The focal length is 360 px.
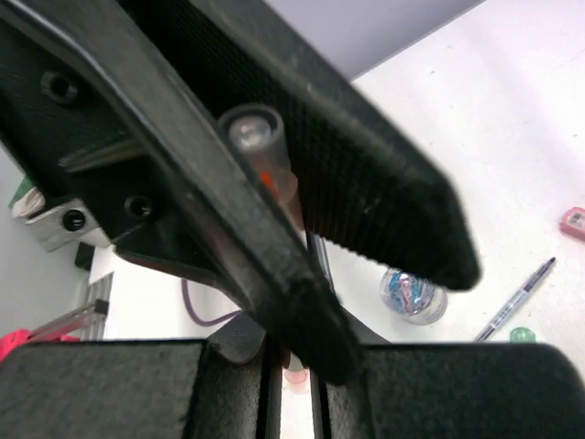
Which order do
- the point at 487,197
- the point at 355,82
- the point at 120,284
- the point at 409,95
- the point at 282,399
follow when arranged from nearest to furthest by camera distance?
the point at 282,399 → the point at 487,197 → the point at 409,95 → the point at 355,82 → the point at 120,284

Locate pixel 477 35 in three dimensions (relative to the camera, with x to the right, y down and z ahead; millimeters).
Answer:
(271, -270, 521)

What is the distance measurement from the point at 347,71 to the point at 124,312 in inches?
25.02

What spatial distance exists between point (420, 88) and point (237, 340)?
55.2 cm

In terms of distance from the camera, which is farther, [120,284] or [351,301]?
[120,284]

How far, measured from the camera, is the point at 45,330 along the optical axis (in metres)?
0.787

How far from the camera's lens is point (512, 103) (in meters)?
0.446

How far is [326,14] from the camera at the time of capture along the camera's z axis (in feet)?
1.916

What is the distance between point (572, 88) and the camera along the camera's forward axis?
412mm

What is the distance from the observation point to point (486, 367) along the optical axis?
32mm

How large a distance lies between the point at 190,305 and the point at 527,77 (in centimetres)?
59.7

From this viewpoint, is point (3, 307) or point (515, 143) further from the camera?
point (3, 307)

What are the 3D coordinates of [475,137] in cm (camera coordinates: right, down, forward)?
(23.4, -10.4, 45.4)

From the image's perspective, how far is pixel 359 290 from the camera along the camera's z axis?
0.454m

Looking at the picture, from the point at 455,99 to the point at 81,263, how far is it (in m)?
2.362

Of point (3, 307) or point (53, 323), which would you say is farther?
point (3, 307)

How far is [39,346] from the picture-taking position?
35 mm

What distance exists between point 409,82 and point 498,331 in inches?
15.19

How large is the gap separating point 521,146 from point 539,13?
212mm

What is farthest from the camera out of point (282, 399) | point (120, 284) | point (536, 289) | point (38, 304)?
point (38, 304)

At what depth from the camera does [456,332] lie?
37.2 cm

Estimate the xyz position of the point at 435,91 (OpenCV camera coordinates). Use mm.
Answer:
(208, -187, 521)

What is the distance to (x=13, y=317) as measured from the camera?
187.4 cm
